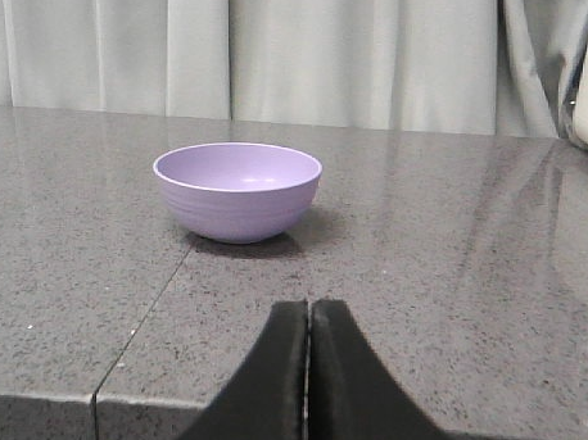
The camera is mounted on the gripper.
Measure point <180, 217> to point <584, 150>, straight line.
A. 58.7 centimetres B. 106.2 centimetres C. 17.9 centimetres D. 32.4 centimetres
A
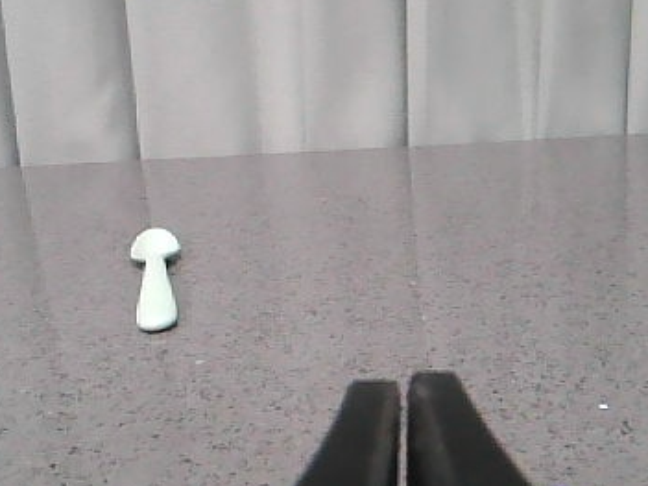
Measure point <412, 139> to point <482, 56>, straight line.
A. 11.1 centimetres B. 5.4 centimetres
A
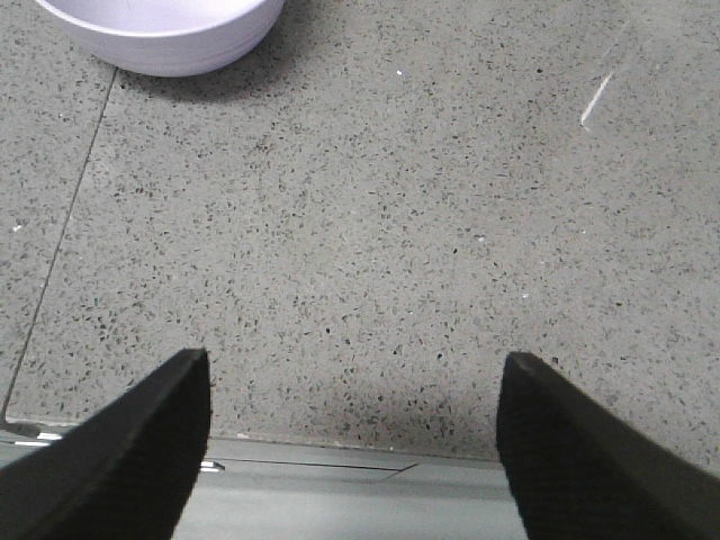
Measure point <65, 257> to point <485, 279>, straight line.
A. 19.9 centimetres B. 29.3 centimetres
A
